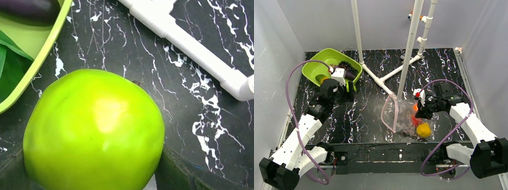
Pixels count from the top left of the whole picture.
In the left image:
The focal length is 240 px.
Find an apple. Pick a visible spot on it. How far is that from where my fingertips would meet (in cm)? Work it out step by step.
Where the fingertips would meet: pixel (93, 147), depth ≈ 14.9 cm
Apple: pixel (94, 122), depth ≈ 10.5 cm
Forward = object depth − fingertip depth = 10.5 − 14.9 = -4.4 cm
Right of the fingertips ≈ 0.1 cm
Down from the fingertips ≈ -1.6 cm
Distance = √(forward² + right² + down²) = √((-4.4)² + 0.1² + (-1.6)²) = 4.7 cm
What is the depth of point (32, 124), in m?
0.122
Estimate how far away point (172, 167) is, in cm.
10.9
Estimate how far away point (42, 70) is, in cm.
35.5
